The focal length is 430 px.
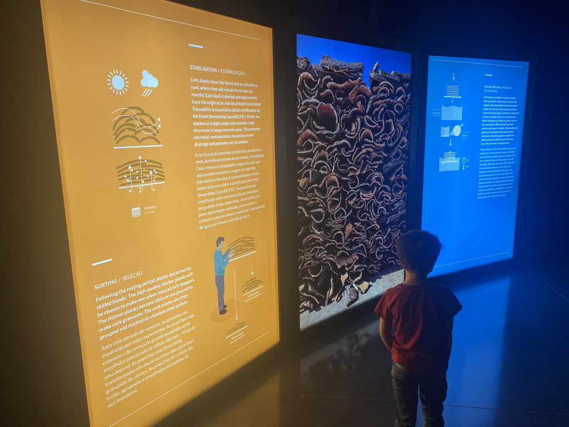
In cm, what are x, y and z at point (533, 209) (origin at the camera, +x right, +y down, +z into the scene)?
(353, -5, 605)

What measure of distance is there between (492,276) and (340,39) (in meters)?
3.63

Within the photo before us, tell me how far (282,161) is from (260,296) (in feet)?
3.49

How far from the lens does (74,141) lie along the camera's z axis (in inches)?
78.9

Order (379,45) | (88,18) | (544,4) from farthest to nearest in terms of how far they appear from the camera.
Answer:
1. (544,4)
2. (379,45)
3. (88,18)

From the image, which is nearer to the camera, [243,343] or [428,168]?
[243,343]

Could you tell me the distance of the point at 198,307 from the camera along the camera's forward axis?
2770 millimetres

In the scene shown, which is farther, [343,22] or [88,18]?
[343,22]

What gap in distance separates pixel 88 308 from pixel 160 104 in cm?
115

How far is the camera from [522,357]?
11.5ft

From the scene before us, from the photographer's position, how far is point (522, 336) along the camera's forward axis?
385 cm

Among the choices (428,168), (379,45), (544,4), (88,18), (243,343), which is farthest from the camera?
(544,4)

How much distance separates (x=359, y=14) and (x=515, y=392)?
3563 millimetres

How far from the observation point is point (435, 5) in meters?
4.89

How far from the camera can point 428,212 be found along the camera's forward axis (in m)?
4.78

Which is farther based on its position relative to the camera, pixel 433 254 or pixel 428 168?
pixel 428 168

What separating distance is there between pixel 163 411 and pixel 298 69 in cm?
260

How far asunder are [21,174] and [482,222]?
497 cm

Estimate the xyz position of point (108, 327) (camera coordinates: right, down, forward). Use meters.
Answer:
(-0.92, 0.60, 2.23)

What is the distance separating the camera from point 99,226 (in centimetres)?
215

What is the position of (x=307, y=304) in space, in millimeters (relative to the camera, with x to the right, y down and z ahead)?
(197, 796, 3740)

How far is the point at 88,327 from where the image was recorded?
2.15 meters

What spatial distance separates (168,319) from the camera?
8.39ft
